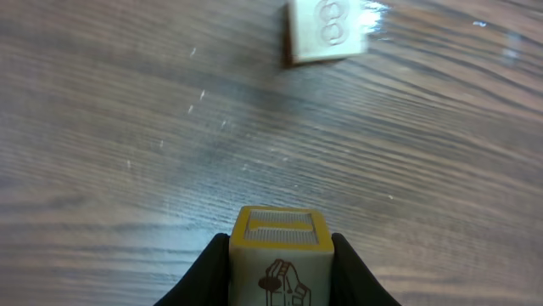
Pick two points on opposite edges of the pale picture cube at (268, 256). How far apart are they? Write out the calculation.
Actual size ≈ 2.9 cm
Opposite edges: (230, 256), (333, 256)
Apparent size = 333 − 230 = 103 px
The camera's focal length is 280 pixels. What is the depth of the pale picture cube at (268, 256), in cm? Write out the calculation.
Depth = focal length × actual size ÷ apparent size = 280 × 2.9 ÷ 103 = 7.9 cm
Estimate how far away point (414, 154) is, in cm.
16.4
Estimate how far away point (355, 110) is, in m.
0.157
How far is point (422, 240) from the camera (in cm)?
18.0
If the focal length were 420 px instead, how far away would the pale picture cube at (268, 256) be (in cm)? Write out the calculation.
Depth = focal length × actual size ÷ apparent size = 420 × 2.9 ÷ 103 = 11.8 cm
